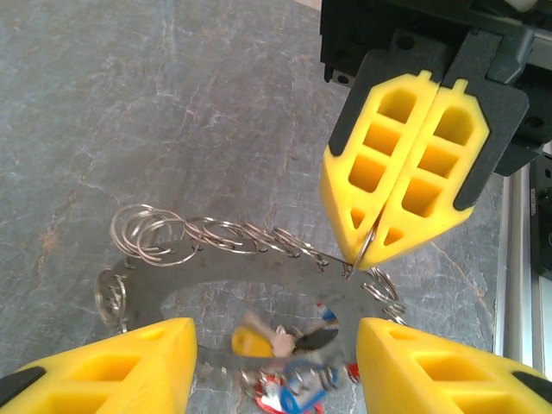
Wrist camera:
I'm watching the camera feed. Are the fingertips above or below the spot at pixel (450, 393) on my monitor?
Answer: above
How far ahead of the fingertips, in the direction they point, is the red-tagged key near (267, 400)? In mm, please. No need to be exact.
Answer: 76
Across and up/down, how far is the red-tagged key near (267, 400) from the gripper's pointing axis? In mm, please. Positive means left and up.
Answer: [5, -140]
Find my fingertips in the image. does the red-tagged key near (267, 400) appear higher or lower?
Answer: lower
